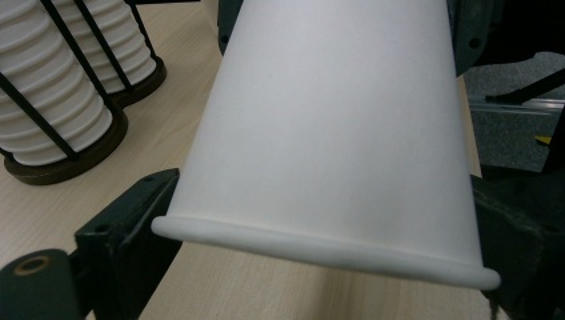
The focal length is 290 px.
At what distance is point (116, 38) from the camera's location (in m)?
0.282

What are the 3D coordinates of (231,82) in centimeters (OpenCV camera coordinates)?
(-1.3, -2.0, 7.4)

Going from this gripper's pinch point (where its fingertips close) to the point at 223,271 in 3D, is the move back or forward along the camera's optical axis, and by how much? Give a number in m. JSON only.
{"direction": "forward", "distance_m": 0.058}

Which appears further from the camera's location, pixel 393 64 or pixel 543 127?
pixel 543 127

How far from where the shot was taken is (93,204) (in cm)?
22.1

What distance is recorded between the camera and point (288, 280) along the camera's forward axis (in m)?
0.162

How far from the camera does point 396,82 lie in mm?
64

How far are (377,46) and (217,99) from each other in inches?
1.61

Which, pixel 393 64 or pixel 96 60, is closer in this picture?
pixel 393 64

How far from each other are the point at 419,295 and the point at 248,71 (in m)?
0.145

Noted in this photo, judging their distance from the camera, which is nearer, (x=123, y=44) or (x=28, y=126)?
(x=28, y=126)

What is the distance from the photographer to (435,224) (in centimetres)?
5.5

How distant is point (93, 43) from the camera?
26.7 cm

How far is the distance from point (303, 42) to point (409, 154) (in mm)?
35

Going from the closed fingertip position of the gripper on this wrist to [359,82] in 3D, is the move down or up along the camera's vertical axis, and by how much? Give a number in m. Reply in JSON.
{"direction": "up", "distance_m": 0.023}

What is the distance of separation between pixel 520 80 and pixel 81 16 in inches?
58.35

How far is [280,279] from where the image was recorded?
0.536ft

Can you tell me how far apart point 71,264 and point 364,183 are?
6.3cm

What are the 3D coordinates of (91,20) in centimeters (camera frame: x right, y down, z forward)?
(-16.8, -12.3, 25.3)

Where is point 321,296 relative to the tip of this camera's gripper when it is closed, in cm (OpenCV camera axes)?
(1.1, 6.7, 4.2)

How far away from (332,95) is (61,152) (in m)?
0.258

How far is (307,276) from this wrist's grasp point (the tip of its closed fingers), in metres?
0.078

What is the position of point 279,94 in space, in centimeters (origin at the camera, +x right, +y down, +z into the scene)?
(0.0, -1.4, 6.4)

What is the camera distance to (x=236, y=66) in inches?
2.95

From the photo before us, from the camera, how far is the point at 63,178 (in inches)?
9.45

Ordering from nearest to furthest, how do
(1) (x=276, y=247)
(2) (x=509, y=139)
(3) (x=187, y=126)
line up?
(1) (x=276, y=247), (3) (x=187, y=126), (2) (x=509, y=139)

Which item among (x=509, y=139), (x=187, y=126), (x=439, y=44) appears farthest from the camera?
(x=509, y=139)
